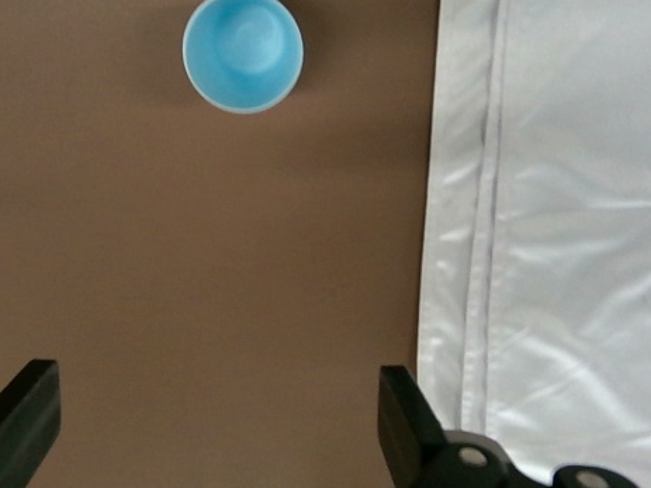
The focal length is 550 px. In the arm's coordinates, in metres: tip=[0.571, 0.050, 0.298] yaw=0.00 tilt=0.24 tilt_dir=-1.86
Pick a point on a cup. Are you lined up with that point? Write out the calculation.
Cup: at (242, 51)
Where the gripper would land: (267, 144)
Offset right in the picture ≈ -0.016 m
Offset up in the picture ≈ 0.077 m
Picture right, in the arm's axes = (cos(yaw), sin(yaw)) = (cos(0.00), sin(0.00)) = (1.000, 0.000)
Picture up, in the arm's axes = (-sin(yaw), cos(yaw)) = (0.000, 1.000)
Move = offset right × picture right + offset up × picture up = -0.016 × (1.000, 0.000) + 0.077 × (0.000, 1.000) = (-0.016, 0.077) m
Target = tip + move = (0.571, 0.050) + (-0.016, 0.077) = (0.555, 0.127) m
Length of the move = √((-0.016)² + 0.077²) = 0.079 m
Lined up (within 0.02 m)? 0.079 ≥ 0.02, so no
